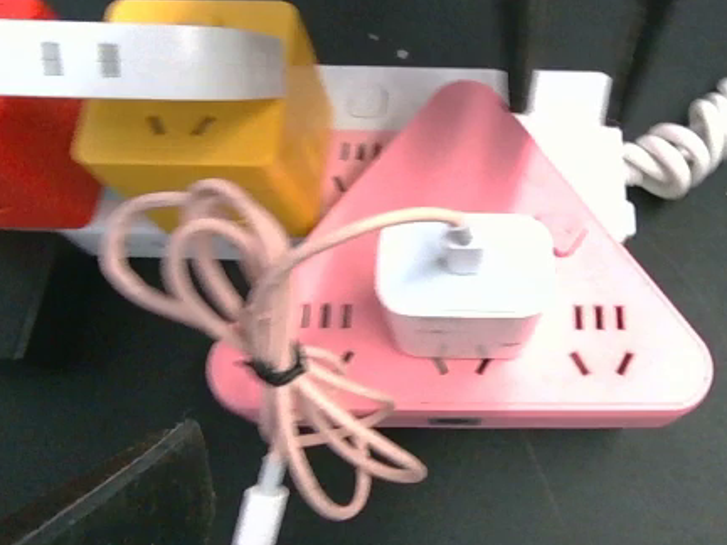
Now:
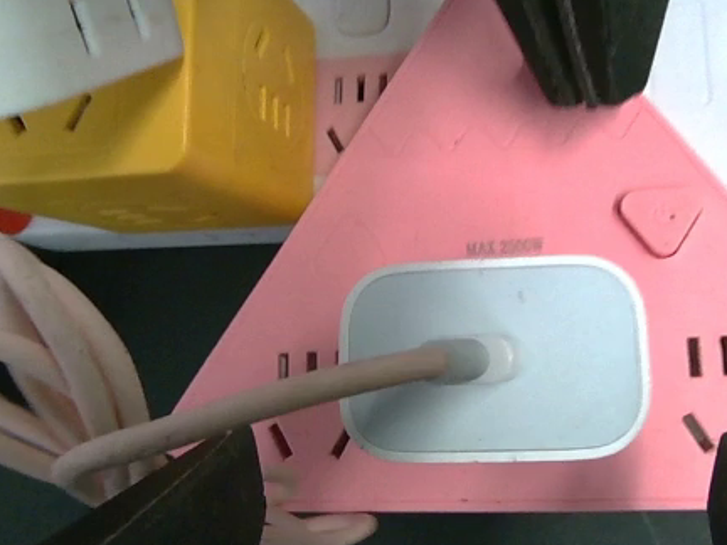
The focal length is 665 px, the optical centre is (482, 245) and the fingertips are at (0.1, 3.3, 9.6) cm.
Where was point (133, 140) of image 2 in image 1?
[237, 144]
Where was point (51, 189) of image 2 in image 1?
[167, 171]
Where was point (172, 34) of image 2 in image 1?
[282, 83]
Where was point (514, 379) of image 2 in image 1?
[478, 275]
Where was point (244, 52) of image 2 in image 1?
[305, 109]
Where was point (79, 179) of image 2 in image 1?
[193, 165]
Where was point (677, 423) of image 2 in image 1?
[566, 356]
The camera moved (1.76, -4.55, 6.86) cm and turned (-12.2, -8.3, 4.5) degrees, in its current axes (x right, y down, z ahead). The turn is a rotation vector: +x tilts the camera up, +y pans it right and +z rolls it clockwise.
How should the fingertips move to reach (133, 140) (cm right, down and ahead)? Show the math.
Match in image 1: (237, 144)
Lens distortion: small
Without the rotation = (237, 144) rotated by (12.2, 8.3, -4.5) degrees = (319, 16)
Disparity in x = 319 - 133 = 186 px
Pixels from centre = 319 - 482 = -163 px
Depth = (focal length * move right - pixels from centre * move ahead) / disparity = (665 * 1.76 - (-163) * 6.86) / 186 = (1170.4 - (-1118.18)) / 186 = 2288.58 / 186 = 12.3 cm
Right of the camera = (x - centre x) * depth / focal length = (133 - 482) * 12.3 / 665 = -6.5 cm
Down from the camera = (y - centre y) * depth / focal length = (140 - 245) * 12.3 / 665 = -1.9 cm
From the fingertips = (right, down, depth) - fingertips = (-6.5, -1.9, 12.3) - (0.1, 3.3, 9.6) = (-6.6, -5.2, 2.7) cm
Between the fingers? no
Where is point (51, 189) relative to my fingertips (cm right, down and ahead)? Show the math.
Match in image 1: (167, 171)
Lens distortion: small
Without the rotation = (167, 171) rotated by (12.2, 8.3, -4.5) degrees = (258, 52)
Disparity in x = 258 - 51 = 207 px
Pixels from centre = 258 - 482 = -224 px
Depth = (focal length * move right - pixels from centre * move ahead) / disparity = (665 * 1.76 - (-224) * 6.86) / 207 = (1170.4 - (-1536.64)) / 207 = 2707.04 / 207 = 13.1 cm
Right of the camera = (x - centre x) * depth / focal length = (51 - 482) * 13.1 / 665 = -8.5 cm
Down from the camera = (y - centre y) * depth / focal length = (189 - 245) * 13.1 / 665 = -1.1 cm
From the fingertips = (right, down, depth) - fingertips = (-8.5, -1.1, 13.1) - (0.1, 3.3, 9.6) = (-8.6, -4.4, 3.5) cm
Between the fingers? no
